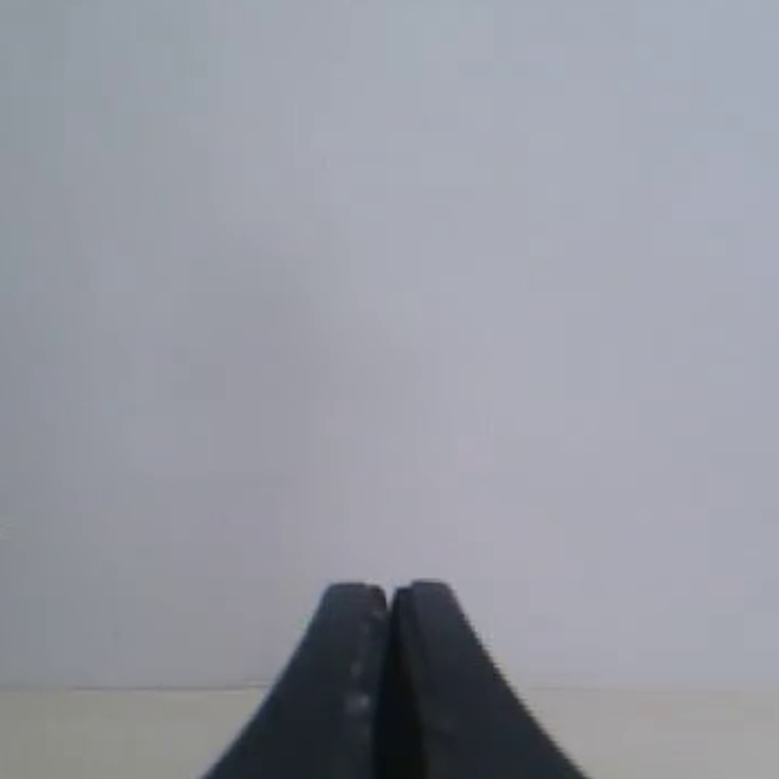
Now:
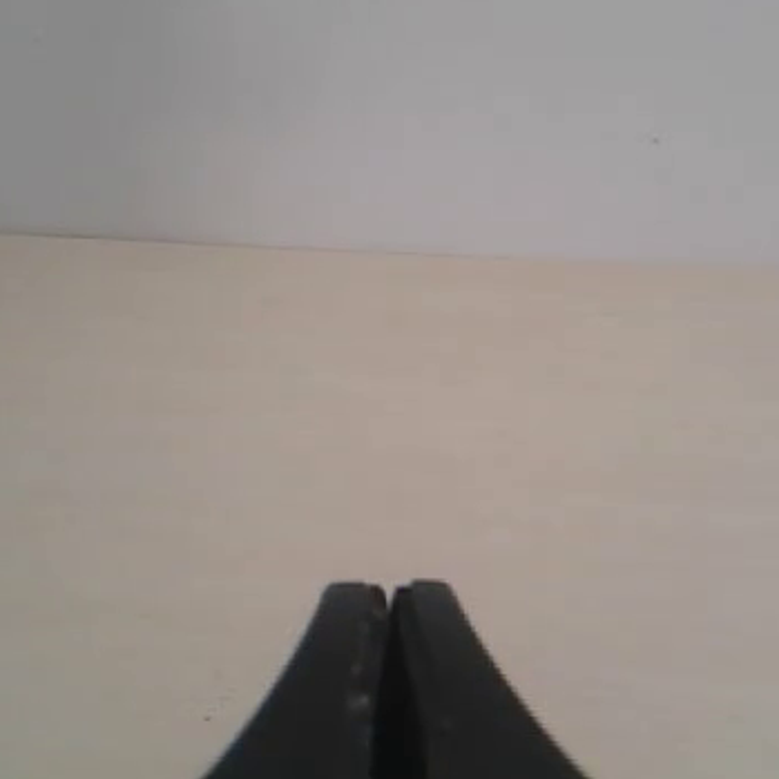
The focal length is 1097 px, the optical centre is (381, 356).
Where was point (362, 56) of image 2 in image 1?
[507, 511]
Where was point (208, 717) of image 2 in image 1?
out of view
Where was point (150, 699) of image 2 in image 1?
out of view
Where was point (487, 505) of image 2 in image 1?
out of view
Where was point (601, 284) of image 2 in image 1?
[768, 711]
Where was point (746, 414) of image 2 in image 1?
out of view
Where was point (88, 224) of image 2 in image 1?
[268, 674]
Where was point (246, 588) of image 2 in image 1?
out of view
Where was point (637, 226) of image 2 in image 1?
out of view
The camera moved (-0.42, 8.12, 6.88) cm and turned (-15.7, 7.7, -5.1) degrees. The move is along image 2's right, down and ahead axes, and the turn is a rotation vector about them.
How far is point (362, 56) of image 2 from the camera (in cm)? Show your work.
Same point in image 1: (507, 511)
Lens distortion: small
With the camera's turn undone = (507, 511) rotated by (15.7, -7.7, 5.1) degrees = (357, 212)
Disparity in y = 212 - 56 = 156 px
Pixels from centre = 212 - 356 = -144 px
Depth = (focal length * move down - pixels from centre * move ahead) / disparity = (1097 * 8.12 - (-144) * 6.88) / 156 = (8907.64 - (-990.72)) / 156 = 9898.36 / 156 = 63.5 cm
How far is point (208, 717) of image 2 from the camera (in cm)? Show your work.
Same point in image 1: out of view, so can't triangulate
Estimated depth ≈ 36.6 cm
